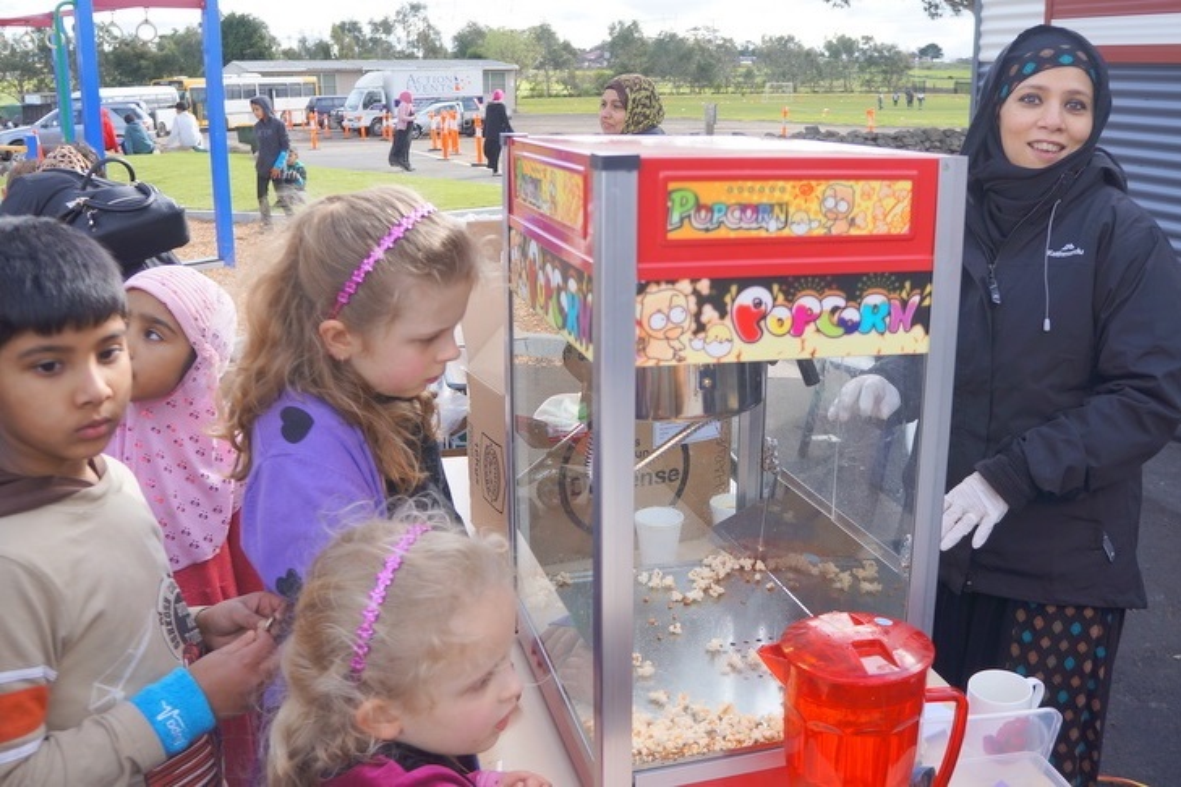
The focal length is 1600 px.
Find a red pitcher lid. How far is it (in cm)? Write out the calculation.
Position in the image: (857, 648)
Opposite edges: (780, 642), (933, 653)
Size in the image = √((933 - 780)² + (653 - 642)²) = 153 px
Physical size ≈ 14.1 cm
Depth = focal length × physical size / size in the image = 1600 × 14.1 / 153 = 147.5 cm
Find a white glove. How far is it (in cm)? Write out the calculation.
Position in the image: (971, 512)
Opposite edges: (945, 551), (987, 481)
Size in the image = √((987 - 945)² + (551 - 481)²) = 82 px
Physical size ≈ 9.9 cm
Depth = focal length × physical size / size in the image = 1600 × 9.9 / 82 = 193.2 cm
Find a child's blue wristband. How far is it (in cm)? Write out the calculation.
Position in the image: (175, 710)
Opposite edges: (161, 679), (191, 744)
Size in the image = √((191 - 161)² + (744 - 679)²) = 72 px
Physical size ≈ 6.9 cm
Depth = focal length × physical size / size in the image = 1600 × 6.9 / 72 = 153.3 cm
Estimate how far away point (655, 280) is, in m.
1.45
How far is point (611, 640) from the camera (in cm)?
150.3
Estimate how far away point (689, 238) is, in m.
1.45
